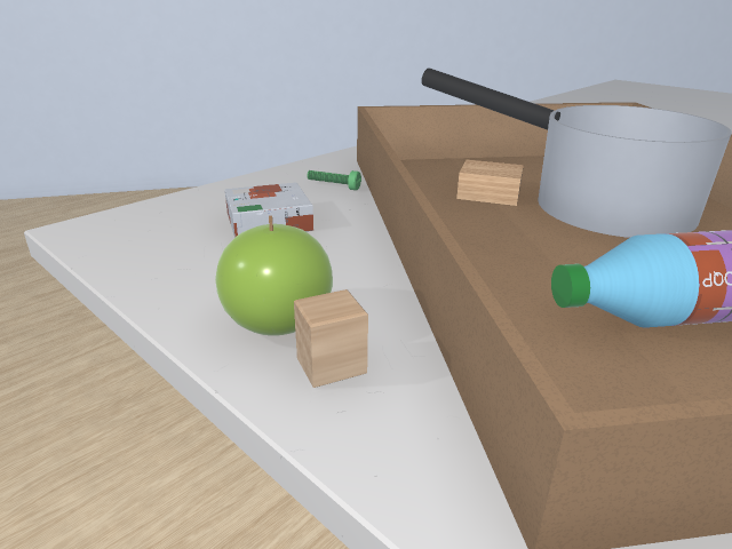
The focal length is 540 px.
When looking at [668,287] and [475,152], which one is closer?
[668,287]

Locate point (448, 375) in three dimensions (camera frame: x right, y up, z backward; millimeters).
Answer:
(53, -65, -346)

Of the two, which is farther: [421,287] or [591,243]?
[591,243]

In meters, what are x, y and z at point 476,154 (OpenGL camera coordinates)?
(0.157, 0.170, -0.771)

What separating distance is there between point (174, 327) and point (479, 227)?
31.3 cm

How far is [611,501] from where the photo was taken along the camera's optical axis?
225 mm

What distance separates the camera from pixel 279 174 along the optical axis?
704 mm

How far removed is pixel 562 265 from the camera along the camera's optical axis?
37.5cm

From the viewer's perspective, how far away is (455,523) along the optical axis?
251mm

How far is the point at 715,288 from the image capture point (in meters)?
0.357

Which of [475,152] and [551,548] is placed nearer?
[551,548]

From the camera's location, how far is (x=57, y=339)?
5.809 ft

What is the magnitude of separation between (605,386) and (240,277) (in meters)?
0.236

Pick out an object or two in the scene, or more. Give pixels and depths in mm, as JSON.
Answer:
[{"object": "bolt", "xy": [337, 178], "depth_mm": 651}, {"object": "box", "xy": [267, 203], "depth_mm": 535}, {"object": "block", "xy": [331, 337], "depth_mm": 321}, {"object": "pot", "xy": [611, 166], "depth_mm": 510}]

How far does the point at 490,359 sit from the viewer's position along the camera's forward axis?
0.901ft

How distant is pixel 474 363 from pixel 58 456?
137.5 centimetres

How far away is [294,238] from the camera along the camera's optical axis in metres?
0.357

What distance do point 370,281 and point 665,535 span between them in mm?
272
